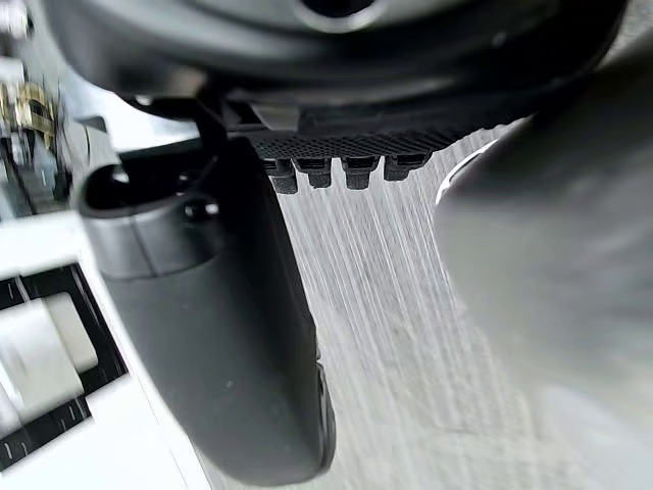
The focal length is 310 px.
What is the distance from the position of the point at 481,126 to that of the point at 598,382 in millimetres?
141

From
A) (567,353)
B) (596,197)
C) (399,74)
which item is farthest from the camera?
(567,353)

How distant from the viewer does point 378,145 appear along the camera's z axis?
85mm

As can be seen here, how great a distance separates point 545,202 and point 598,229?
0.69 inches

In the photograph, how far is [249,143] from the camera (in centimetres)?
6.3

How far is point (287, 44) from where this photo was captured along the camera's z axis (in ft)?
0.13

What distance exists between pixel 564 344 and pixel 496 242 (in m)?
0.06

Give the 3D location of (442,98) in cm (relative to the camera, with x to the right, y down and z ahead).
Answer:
(1.8, -2.4, 4.9)

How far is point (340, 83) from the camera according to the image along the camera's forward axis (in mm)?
45

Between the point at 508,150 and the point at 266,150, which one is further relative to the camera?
the point at 508,150

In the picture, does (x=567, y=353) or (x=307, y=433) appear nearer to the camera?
(x=307, y=433)

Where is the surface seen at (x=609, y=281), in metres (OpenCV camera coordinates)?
(0.097, 0.012, 0.105)

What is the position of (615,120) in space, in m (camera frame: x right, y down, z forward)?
(0.076, -0.034, 0.081)

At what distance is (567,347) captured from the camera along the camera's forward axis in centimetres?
13.4

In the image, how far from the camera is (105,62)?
1.64 inches

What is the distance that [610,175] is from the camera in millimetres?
89

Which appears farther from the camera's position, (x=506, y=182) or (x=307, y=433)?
(x=506, y=182)

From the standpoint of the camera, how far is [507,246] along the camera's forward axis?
0.416 ft

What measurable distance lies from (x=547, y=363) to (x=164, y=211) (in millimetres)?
180

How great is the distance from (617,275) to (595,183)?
0.113 ft

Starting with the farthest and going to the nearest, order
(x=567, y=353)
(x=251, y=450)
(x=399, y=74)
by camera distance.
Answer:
(x=567, y=353) > (x=251, y=450) > (x=399, y=74)

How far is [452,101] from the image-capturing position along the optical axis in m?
0.05
